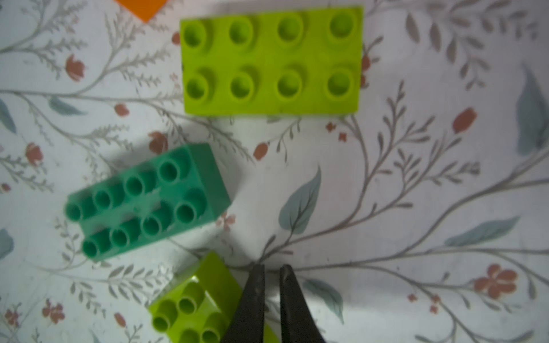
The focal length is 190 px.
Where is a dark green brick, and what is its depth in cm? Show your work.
Location: (149, 202)
Edges: (80, 227), (221, 174)
Apparent span = √((221 - 80)² + (227 - 174)²) = 151 px
True span ≈ 6.6 cm
Depth = focal length × true span / apparent span = 190 × 6.6 / 151 = 8.3 cm
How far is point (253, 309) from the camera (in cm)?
6.7
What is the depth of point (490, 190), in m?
0.08
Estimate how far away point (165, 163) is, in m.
0.07
